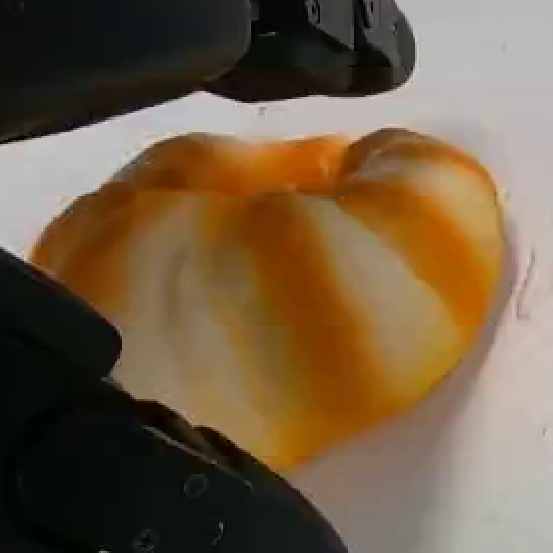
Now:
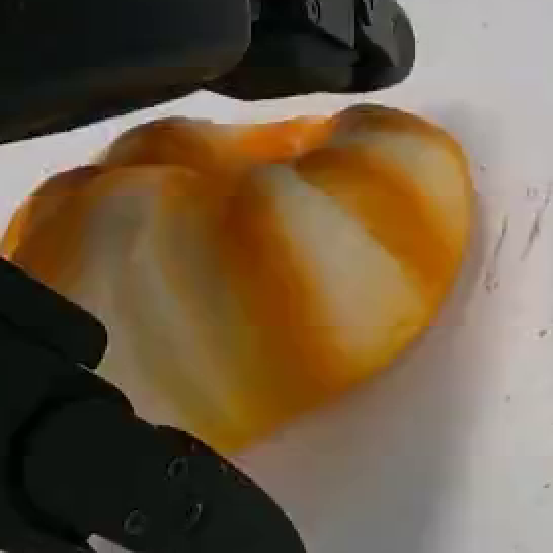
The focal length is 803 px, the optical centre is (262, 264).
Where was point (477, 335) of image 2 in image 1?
[508, 365]
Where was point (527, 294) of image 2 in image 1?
out of view
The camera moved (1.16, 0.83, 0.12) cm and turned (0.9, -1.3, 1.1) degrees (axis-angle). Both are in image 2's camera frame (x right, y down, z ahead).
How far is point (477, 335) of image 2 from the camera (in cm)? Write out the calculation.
Same point in image 1: (508, 365)
Lens distortion: small
Without the rotation = (508, 365) rotated by (-0.9, 1.3, -1.1) degrees = (531, 374)
Parallax in x = 531 - 477 = 54 px
Pixels from centre = 531 - 262 = 269 px
Depth = (focal length * move right - pixels from centre * move ahead) / parallax = (803 * 1.16 - 269 * 0.12) / 54 = (931.48 - 32.28) / 54 = 899.2 / 54 = 16.7 cm
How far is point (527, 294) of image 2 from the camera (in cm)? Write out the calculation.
Same point in image 1: out of view, so can't triangulate
Depth by eye ≈ 16.3 cm
